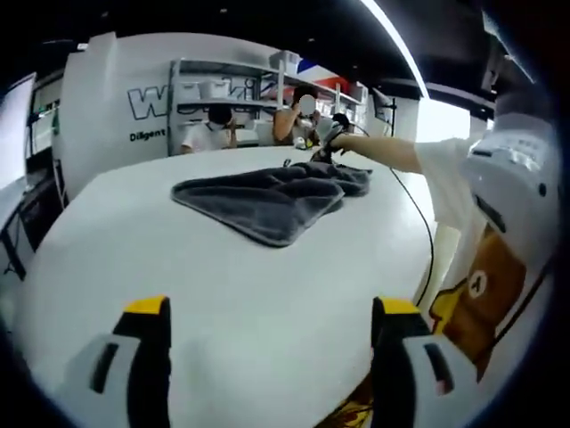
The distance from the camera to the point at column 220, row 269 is 22.5 centimeters.
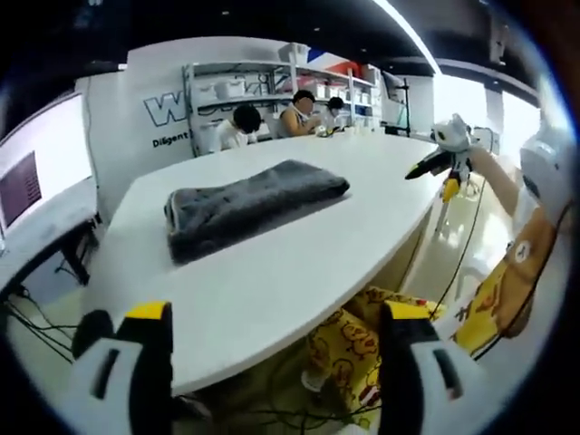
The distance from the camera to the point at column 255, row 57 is 241.8 centimeters.
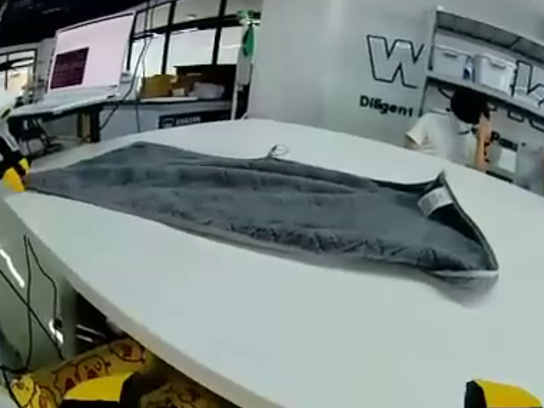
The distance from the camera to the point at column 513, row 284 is 26.5 centimeters.
